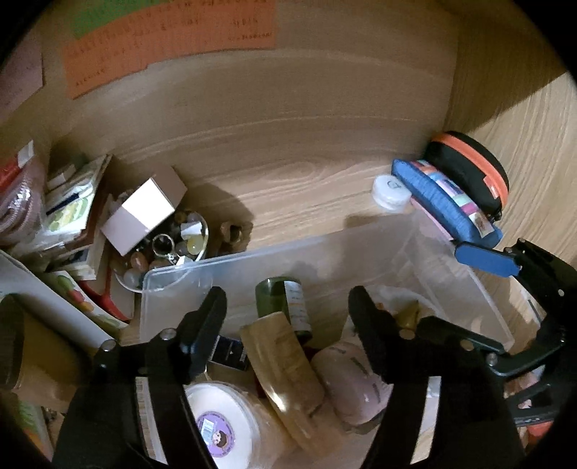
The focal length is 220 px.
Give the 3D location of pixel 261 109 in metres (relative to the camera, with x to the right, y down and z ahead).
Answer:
(-0.027, -0.127, 0.198)

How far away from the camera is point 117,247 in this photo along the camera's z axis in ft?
0.496

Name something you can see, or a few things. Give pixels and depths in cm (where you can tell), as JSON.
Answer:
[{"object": "small box", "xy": [144, 213], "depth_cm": 14.9}, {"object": "clear bin", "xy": [231, 267]}, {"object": "tape roll", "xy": [216, 422]}, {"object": "desk", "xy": [296, 180], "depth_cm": 27.8}, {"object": "orange note", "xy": [173, 43]}, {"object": "green bottle", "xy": [285, 303], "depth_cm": 16.2}]

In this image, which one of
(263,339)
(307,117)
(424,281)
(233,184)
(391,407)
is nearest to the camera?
(391,407)

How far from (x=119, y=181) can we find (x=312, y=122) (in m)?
0.223

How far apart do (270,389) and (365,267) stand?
175 millimetres

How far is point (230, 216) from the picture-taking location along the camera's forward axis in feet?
0.888

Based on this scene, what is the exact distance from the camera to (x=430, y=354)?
0.060 m

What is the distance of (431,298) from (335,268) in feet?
0.367

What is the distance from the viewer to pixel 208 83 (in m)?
0.160

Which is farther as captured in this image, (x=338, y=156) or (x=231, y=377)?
(x=338, y=156)

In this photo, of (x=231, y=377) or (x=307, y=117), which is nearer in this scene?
(x=231, y=377)

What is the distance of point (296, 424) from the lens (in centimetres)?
8.6

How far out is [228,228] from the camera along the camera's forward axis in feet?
0.768

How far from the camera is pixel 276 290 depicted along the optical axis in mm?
170

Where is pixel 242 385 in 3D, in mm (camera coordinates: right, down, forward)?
(-38, 125, 150)

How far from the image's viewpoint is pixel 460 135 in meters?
0.238

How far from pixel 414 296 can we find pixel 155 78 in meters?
0.288
